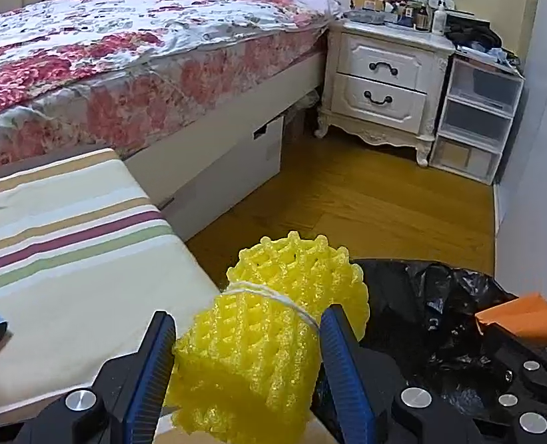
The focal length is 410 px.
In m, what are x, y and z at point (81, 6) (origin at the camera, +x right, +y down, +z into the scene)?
(-0.801, -0.922, 1.423)

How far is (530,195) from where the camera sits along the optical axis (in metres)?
1.017

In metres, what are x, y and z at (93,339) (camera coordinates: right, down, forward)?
(-0.094, 0.062, 0.195)

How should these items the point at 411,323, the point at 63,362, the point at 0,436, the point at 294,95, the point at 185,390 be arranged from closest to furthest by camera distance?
the point at 0,436
the point at 185,390
the point at 63,362
the point at 411,323
the point at 294,95

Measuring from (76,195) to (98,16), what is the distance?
111.2 centimetres

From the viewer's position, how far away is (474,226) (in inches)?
55.11

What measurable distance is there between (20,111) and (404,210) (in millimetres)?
1280

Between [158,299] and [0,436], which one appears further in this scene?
[158,299]

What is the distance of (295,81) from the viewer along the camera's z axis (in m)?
1.497

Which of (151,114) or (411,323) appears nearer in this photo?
(411,323)

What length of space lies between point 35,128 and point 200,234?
74.3cm

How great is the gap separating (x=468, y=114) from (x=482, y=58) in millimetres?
264

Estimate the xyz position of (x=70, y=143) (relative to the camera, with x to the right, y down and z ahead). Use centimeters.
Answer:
(-34.7, -13.6, 63.2)

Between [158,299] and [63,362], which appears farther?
[158,299]

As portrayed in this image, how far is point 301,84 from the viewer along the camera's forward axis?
61.34 inches

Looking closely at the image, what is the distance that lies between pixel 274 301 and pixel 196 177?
41.13 inches

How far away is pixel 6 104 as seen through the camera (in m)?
0.509

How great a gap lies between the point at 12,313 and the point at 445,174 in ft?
5.842

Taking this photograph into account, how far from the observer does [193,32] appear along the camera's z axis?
92.4 centimetres

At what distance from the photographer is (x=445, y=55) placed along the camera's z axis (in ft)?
4.737

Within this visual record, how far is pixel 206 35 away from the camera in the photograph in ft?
3.098

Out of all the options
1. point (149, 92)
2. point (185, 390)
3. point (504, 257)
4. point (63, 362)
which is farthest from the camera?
point (504, 257)

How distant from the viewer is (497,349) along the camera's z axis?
6.25 inches
